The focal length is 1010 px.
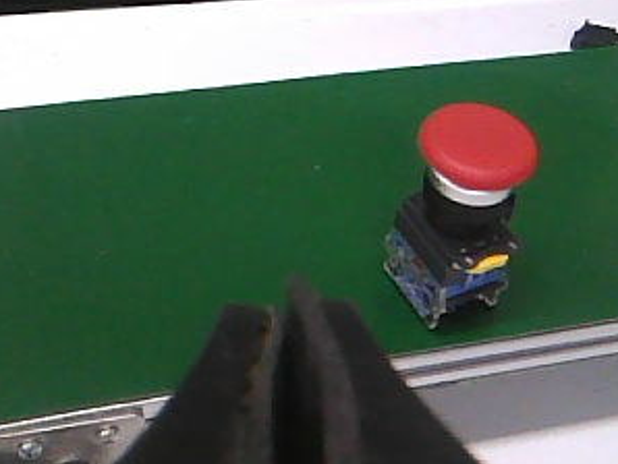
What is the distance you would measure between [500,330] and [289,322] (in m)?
0.262

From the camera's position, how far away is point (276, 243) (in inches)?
15.14

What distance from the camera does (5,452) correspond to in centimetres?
32.5

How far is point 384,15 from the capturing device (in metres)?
0.600

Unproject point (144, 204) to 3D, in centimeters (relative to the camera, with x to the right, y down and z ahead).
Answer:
(-6.4, -1.1, 39.0)

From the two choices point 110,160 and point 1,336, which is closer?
point 1,336

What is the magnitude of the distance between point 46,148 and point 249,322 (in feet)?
1.022

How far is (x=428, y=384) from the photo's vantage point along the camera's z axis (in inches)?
14.80

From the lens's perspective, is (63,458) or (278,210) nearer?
(63,458)

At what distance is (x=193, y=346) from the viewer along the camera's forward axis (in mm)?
350

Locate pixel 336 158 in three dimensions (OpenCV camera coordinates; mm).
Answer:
(12, -30, 417)

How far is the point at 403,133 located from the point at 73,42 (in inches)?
8.63

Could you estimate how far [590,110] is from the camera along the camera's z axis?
1.479 feet

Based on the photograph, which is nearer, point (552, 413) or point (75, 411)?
point (75, 411)

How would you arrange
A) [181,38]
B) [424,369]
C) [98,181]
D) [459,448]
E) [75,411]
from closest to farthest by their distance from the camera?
[459,448] < [75,411] < [424,369] < [98,181] < [181,38]

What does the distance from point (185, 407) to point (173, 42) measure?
19.37 inches

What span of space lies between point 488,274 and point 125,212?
0.450ft

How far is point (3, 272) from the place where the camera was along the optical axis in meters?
0.362

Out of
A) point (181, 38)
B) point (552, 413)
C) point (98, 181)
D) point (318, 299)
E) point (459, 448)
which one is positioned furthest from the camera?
point (181, 38)

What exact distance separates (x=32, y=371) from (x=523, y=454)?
0.640 ft

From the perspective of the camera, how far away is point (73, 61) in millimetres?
543

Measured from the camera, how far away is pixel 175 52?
0.558 metres

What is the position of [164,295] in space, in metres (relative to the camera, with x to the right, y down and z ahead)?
(-0.051, 0.022, 0.363)
